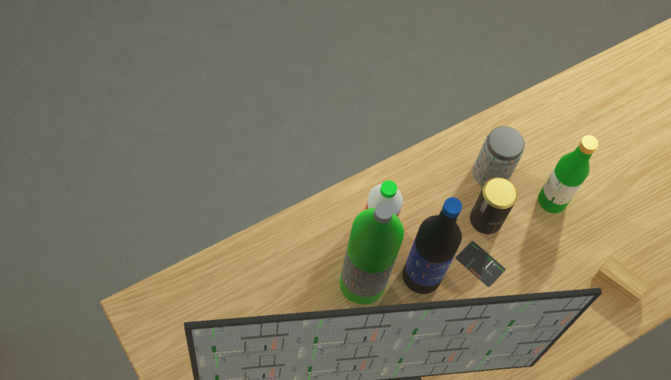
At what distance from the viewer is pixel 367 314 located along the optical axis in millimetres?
1244

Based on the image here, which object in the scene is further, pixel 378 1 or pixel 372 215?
pixel 378 1

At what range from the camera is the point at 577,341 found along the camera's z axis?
173.0cm

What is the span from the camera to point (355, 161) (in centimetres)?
279.2

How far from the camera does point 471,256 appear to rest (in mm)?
1792

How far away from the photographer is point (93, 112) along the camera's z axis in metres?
2.795

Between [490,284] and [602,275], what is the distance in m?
0.210

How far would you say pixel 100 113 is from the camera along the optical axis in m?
2.795

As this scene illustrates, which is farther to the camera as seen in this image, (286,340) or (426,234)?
(426,234)

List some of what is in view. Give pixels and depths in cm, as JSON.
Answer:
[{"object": "card", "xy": [480, 264], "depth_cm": 178.6}, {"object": "bottle", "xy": [567, 176], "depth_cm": 172.7}]

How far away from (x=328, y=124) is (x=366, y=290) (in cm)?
124.5

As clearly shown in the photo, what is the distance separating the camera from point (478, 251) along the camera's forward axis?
1.798m

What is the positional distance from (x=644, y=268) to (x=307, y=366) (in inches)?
30.00

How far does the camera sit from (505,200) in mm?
1716

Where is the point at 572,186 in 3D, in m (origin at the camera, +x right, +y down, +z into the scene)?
(0.448, -0.007, 1.748)

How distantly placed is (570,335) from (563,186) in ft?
0.919

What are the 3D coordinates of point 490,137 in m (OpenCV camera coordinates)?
(0.297, -0.100, 1.765)

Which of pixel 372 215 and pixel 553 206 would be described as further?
pixel 553 206
